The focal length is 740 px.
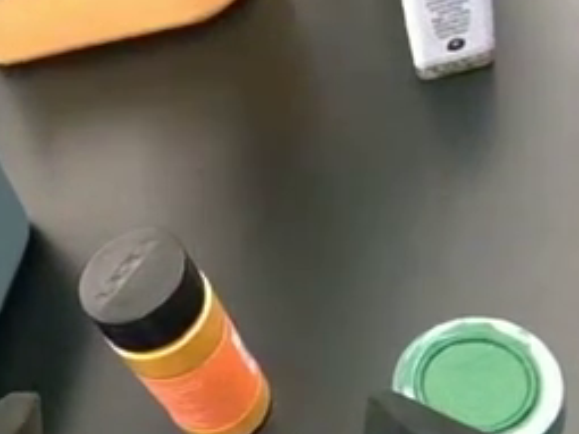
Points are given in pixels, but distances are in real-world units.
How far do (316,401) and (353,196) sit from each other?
0.12 m

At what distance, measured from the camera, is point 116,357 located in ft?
1.27

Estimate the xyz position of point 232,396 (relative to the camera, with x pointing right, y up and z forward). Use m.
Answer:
(-0.025, -0.078, 0.316)

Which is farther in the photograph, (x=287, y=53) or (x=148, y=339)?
(x=287, y=53)

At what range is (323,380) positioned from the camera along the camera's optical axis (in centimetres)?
35.0

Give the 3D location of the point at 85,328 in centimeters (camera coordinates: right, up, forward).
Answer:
(-11.7, -6.3, 40.8)

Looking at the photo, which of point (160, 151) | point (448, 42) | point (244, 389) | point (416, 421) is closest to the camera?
point (416, 421)

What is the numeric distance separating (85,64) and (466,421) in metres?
0.46

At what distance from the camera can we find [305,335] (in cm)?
36.9

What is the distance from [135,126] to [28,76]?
145 mm

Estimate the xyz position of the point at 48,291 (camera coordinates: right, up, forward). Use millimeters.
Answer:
(-147, -45, 433)

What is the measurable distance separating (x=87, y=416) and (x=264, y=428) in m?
0.10

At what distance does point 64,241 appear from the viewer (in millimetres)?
457

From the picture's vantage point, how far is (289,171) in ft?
1.46

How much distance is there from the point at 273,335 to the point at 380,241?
73 millimetres

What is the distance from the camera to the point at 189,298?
273 mm

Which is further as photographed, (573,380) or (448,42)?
(448,42)

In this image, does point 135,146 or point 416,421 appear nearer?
point 416,421

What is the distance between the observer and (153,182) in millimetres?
470

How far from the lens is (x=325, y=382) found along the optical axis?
1.146ft

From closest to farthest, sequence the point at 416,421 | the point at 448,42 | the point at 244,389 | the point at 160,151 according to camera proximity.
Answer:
the point at 416,421
the point at 244,389
the point at 448,42
the point at 160,151

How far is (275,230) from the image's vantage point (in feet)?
1.37

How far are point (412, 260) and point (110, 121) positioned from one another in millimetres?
251
